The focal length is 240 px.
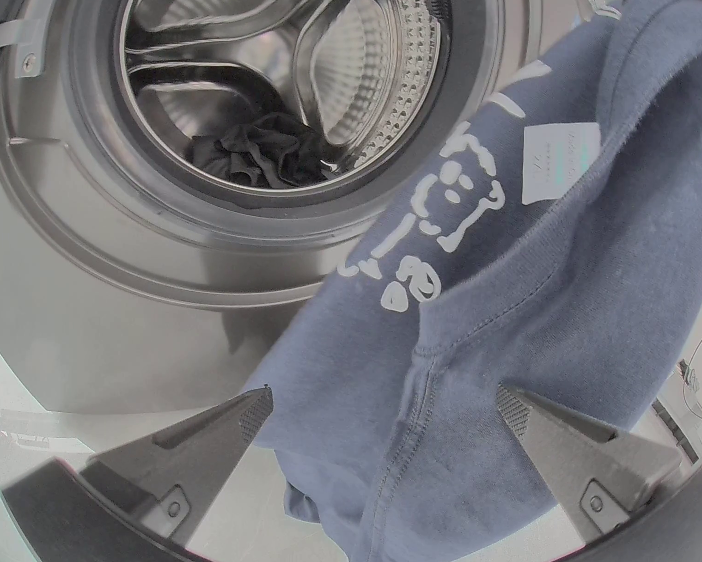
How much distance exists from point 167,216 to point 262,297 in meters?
0.109

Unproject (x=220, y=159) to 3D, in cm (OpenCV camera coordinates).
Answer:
(-15.5, -13.8, 24.6)

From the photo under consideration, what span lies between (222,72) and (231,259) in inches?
12.24

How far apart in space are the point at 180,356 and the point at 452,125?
1.172 ft

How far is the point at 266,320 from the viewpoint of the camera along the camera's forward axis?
24.1 cm

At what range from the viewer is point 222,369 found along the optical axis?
26.4cm

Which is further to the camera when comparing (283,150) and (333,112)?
(333,112)

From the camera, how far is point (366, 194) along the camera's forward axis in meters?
0.228

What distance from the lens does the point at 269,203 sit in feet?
0.721

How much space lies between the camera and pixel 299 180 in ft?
0.999

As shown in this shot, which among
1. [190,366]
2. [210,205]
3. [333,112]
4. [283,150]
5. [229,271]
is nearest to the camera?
[210,205]

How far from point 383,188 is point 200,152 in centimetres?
21.5

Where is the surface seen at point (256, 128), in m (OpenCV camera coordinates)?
(-0.131, -0.200, 0.278)

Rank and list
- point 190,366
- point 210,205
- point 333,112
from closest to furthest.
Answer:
1. point 210,205
2. point 190,366
3. point 333,112

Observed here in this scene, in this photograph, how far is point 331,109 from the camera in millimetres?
379

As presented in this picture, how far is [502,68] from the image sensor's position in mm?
153

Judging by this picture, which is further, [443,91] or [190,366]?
[190,366]

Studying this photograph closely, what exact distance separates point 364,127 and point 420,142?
26.2 cm

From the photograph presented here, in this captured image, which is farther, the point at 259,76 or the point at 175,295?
the point at 259,76

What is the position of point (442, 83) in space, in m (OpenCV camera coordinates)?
(0.085, -0.194, 0.180)

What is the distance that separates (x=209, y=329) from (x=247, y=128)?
0.826 feet

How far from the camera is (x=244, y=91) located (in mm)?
291

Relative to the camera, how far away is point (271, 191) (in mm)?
230
